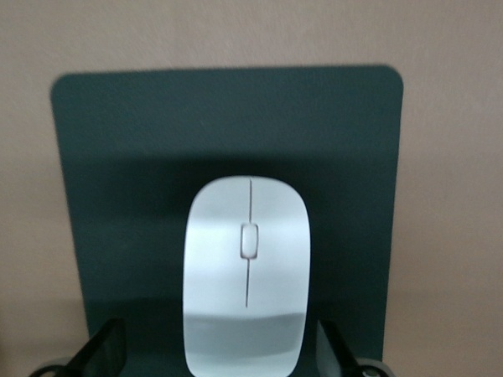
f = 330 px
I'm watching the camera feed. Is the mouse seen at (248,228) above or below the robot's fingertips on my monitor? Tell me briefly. The mouse seen at (248,228) appears above the robot's fingertips in the photo.
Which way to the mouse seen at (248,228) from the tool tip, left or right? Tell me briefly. Right, judging by the image.
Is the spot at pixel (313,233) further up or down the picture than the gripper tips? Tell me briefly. In the picture, the spot at pixel (313,233) appears further up.
